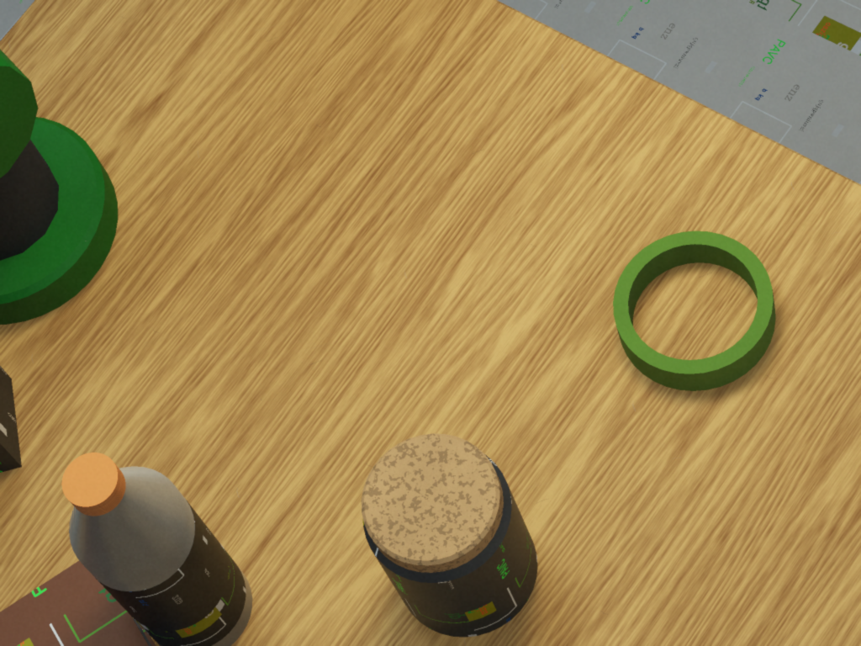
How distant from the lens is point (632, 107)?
1443mm

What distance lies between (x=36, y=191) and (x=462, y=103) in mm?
275

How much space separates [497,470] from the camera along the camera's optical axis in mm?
1243

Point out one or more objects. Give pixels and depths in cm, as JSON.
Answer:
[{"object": "bottle", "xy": [155, 553], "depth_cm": 121.0}, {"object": "jar", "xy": [449, 535], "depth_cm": 121.2}]

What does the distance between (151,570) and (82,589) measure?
0.130 m

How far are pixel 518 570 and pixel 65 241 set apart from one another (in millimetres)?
376

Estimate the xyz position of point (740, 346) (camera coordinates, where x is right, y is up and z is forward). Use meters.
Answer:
(0.179, -0.013, 1.329)

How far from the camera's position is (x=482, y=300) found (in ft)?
4.603

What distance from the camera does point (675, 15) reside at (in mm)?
2405

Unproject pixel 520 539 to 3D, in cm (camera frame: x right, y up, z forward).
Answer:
(4.9, -11.9, 125.9)

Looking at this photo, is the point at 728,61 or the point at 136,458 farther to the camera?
the point at 728,61

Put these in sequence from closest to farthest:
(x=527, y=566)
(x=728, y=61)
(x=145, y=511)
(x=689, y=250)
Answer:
(x=145, y=511), (x=527, y=566), (x=689, y=250), (x=728, y=61)

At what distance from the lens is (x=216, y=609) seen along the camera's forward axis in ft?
4.245

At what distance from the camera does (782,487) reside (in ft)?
4.304

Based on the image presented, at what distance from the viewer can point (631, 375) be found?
53.59 inches

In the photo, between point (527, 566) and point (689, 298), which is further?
point (689, 298)

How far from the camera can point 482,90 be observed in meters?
1.470

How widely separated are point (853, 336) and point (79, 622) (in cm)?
48.0
